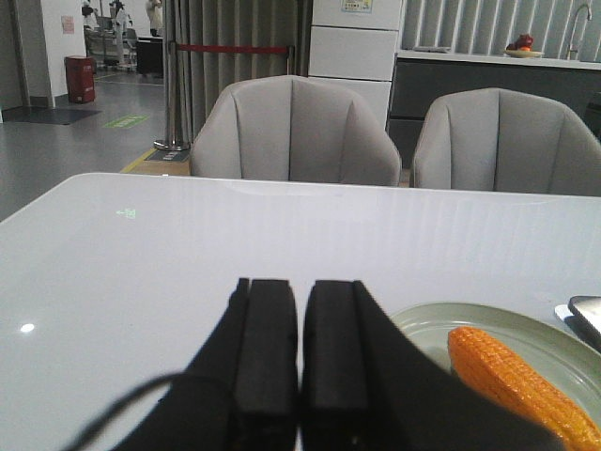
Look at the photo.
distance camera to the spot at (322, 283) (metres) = 0.11
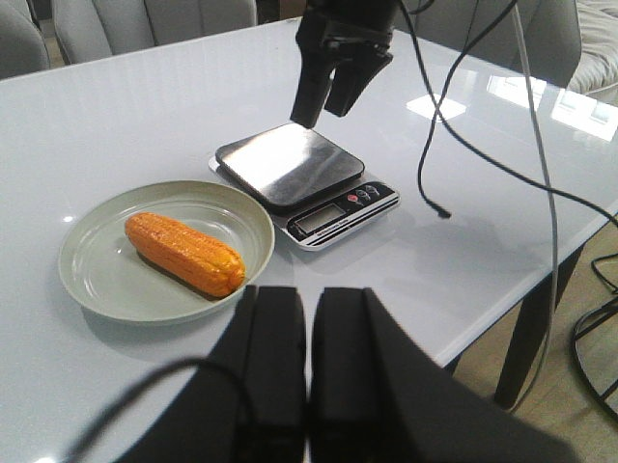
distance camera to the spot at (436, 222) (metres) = 0.54
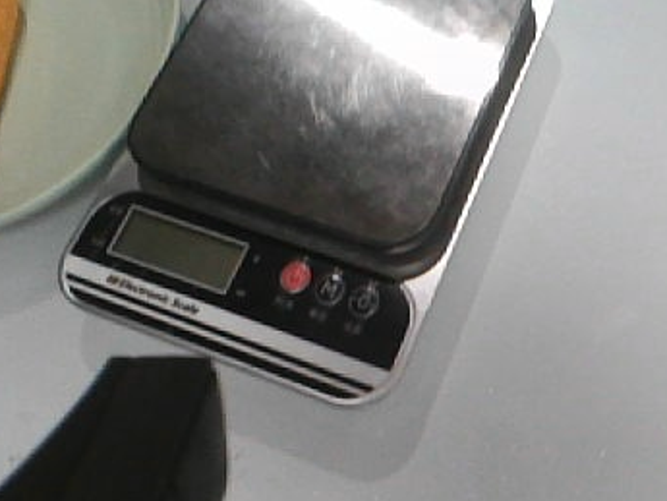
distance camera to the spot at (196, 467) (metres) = 0.10
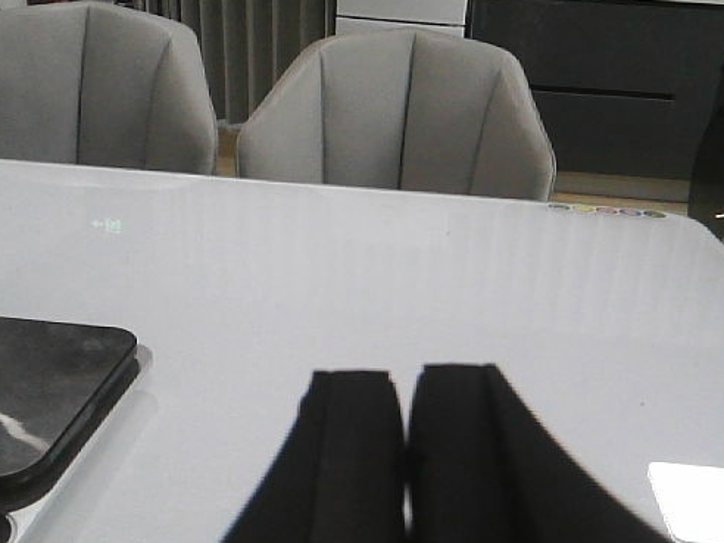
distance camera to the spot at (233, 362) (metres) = 0.52
